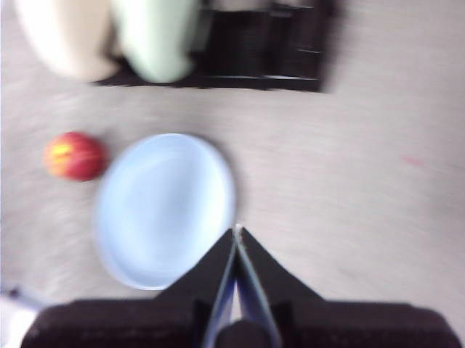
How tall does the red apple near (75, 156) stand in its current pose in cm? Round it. 7
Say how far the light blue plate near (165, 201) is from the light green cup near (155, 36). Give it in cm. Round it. 20
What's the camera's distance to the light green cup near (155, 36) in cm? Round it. 36
